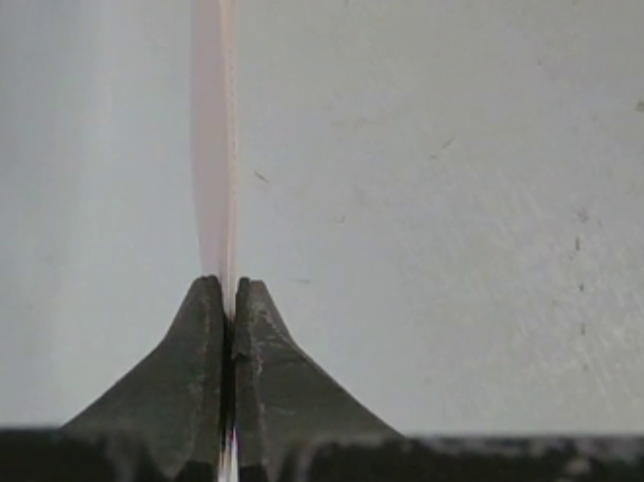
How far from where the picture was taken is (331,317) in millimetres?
284

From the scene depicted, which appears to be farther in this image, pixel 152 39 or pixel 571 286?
pixel 571 286

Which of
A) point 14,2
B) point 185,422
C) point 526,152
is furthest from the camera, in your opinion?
point 526,152

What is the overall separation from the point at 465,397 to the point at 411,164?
89mm

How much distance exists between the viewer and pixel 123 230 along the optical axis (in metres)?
0.273

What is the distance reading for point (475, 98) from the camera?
287 mm

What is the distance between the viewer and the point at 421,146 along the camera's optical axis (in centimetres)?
28.5

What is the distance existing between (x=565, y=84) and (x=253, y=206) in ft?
0.409

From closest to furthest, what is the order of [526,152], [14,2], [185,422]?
[185,422] < [14,2] < [526,152]

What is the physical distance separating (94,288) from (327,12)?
0.133 metres

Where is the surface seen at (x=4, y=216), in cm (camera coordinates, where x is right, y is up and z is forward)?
(-11.6, 0.9, 26.7)

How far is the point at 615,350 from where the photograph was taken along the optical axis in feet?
0.977

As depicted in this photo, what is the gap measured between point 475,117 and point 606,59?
0.178 ft

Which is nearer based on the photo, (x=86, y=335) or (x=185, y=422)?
(x=185, y=422)

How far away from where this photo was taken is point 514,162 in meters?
0.290

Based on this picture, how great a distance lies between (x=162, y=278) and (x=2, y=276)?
0.058 m

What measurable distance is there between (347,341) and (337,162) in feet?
0.217

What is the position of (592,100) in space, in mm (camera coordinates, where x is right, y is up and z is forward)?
(100, 53, 292)

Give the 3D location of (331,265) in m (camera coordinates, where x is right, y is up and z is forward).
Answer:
(0.003, -0.009, 0.283)

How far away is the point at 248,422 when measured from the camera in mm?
84

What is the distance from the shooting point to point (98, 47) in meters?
0.268

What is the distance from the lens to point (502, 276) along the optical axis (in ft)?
0.955
